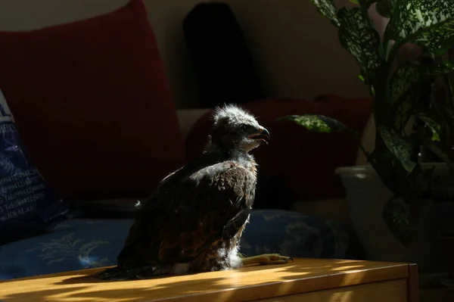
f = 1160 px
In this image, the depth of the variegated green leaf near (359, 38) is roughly 2.6 meters.
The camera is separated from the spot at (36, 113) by 2.9 meters.
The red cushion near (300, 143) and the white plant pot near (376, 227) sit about 0.4 meters from each other.
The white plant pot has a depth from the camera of 2.6 meters.
